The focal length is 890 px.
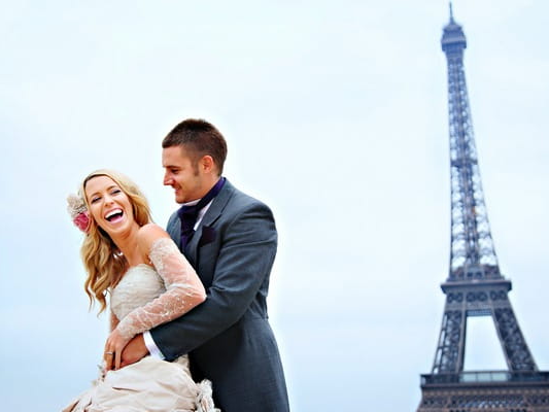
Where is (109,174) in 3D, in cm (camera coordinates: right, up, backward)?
(-66, 13, -355)

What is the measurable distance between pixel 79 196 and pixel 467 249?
47.9 m

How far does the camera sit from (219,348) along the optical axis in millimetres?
3457

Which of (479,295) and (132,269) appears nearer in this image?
(132,269)

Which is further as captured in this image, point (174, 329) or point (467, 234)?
point (467, 234)

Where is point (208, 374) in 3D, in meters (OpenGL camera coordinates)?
(-0.26, -0.66, -3.47)

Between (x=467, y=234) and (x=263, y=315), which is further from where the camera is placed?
(x=467, y=234)

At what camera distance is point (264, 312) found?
3.57 meters

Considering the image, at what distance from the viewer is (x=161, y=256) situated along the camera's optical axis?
331cm

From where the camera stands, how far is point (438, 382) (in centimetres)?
4445

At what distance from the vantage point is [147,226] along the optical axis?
3.45m

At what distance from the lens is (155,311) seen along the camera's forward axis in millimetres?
3239

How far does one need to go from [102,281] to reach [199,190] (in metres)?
0.54

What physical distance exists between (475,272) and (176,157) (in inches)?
1864

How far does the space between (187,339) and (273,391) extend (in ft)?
1.38

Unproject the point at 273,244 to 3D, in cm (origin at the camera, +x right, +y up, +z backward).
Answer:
(0, -15, -351)

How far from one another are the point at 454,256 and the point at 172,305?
48280 millimetres

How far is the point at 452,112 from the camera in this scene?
176 feet

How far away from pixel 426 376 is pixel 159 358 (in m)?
43.0

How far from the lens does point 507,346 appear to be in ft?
152

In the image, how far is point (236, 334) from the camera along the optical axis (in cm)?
345
